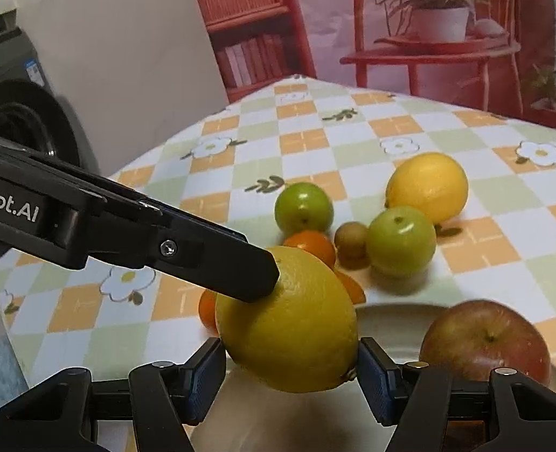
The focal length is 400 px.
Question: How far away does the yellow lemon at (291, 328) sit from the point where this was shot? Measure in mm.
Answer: Looks like 127 mm.

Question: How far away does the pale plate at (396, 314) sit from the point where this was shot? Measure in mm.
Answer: Looks like 211 mm.

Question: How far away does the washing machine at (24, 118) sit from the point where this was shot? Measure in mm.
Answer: Looks like 1035 mm.

